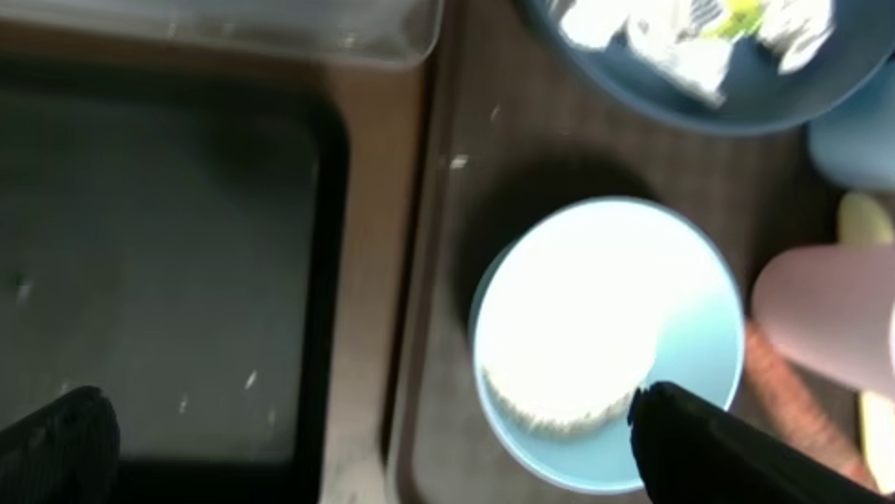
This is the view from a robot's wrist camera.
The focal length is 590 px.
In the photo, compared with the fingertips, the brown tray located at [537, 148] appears higher.
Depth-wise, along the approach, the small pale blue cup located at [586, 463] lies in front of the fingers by 11 centimeters.
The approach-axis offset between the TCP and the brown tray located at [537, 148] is 20 centimeters.
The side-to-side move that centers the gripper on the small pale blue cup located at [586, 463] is 10 centimeters right.
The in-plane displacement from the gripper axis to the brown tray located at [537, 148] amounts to 8 centimeters right and 3 centimeters down.
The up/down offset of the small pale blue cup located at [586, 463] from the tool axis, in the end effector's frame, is 15 centimeters down.
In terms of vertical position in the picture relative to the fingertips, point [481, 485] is further down.
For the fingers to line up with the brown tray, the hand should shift 8 centimeters right.
